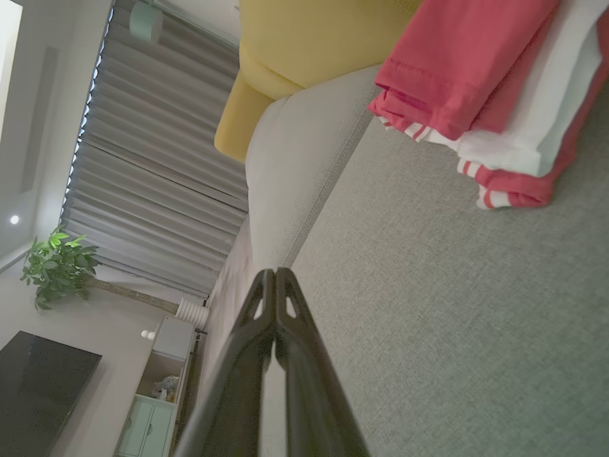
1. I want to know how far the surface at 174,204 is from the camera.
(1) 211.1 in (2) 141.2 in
(2) 141.2 in
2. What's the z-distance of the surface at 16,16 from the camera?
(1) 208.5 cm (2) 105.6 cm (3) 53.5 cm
(1) 208.5 cm
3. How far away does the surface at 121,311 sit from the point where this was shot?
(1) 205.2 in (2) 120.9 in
(2) 120.9 in
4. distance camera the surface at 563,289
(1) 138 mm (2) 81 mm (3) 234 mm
(1) 138 mm
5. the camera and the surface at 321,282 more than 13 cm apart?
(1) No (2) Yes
(2) Yes
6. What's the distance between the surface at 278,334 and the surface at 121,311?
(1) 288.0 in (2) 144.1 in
(2) 144.1 in
